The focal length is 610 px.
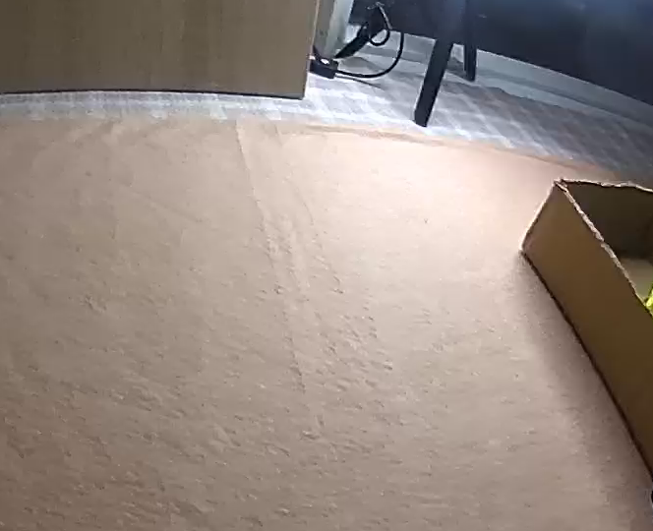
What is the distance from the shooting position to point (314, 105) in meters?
0.53

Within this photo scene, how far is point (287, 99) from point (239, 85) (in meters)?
0.04

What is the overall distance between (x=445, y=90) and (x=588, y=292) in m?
0.33

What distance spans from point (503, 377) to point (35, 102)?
0.39 metres

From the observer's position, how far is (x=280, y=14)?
0.48 metres

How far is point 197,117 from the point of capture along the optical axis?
45.8 centimetres

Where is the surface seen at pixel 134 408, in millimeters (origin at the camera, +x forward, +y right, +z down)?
(262, -87, 65)

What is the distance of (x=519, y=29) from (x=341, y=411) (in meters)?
0.65

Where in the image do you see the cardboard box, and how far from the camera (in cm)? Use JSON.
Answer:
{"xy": [608, 290], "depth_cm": 36.6}

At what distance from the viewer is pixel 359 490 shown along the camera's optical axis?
266 millimetres

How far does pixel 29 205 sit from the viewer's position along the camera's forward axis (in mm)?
341

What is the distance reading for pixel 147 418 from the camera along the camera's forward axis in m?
0.26

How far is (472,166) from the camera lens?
1.699 feet

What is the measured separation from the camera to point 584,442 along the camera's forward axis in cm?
32.8

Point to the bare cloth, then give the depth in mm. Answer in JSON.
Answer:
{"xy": [126, 369], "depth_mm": 276}

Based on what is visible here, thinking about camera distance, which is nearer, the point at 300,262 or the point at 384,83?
the point at 300,262

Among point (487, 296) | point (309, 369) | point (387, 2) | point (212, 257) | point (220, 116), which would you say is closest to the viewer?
point (309, 369)

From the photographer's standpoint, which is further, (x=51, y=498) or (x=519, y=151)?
(x=519, y=151)

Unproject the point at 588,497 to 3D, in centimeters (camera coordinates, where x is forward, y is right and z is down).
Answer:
(30.1, 15.3, 11.8)
